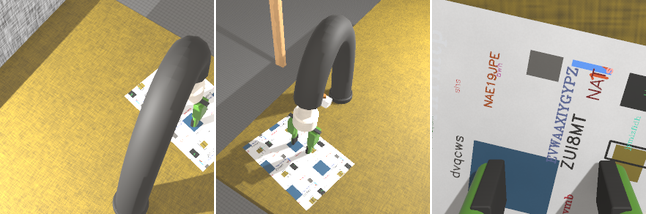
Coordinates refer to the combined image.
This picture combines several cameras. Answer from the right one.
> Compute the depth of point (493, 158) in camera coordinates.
~6.3 inches.
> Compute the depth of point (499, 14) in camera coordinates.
~5.3 inches.
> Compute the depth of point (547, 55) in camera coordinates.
~5.4 inches.
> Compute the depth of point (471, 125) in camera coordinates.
~6.1 inches.
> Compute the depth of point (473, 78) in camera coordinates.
~5.8 inches.
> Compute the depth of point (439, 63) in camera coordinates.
~5.8 inches.
